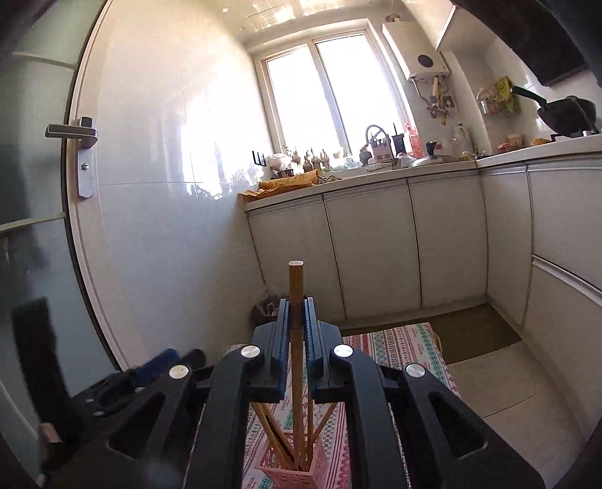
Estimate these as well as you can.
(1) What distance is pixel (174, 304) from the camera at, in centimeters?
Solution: 62.5
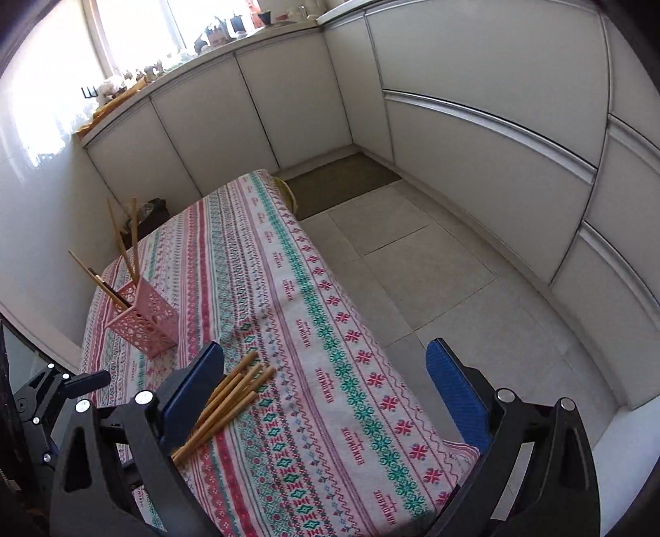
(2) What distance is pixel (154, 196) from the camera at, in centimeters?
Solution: 97.0
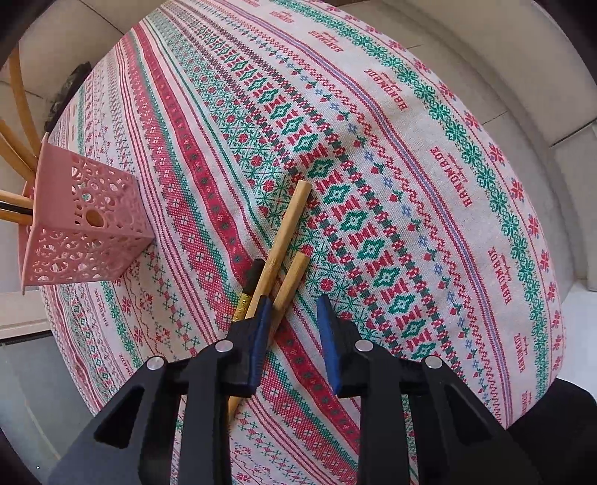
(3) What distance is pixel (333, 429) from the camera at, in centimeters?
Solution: 12.7
